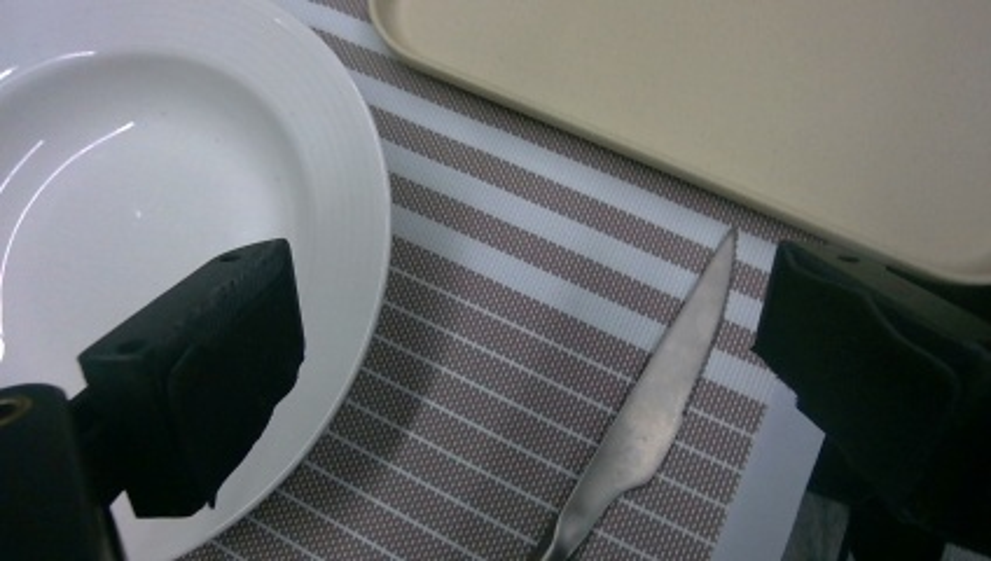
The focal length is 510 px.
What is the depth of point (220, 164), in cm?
19.9
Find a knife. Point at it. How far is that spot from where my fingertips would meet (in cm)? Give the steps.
Where the fingertips would meet: pixel (540, 289), depth ≈ 11.2 cm
Knife: pixel (653, 410), depth ≈ 17.7 cm
Forward = object depth − fingertip depth = 17.7 − 11.2 = 6.5 cm
Right of the fingertips ≈ 4.5 cm
Down from the fingertips ≈ 4.3 cm
Straight-line distance = √(forward² + right² + down²) = √(6.5² + 4.5² + 4.3²) = 9.0 cm
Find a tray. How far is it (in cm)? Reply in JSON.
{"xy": [723, 106], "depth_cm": 19.8}
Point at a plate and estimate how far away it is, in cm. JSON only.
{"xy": [176, 211], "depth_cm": 19.7}
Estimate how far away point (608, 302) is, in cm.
18.7
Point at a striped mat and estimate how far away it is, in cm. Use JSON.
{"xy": [491, 340], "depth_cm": 18.6}
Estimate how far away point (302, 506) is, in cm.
17.7
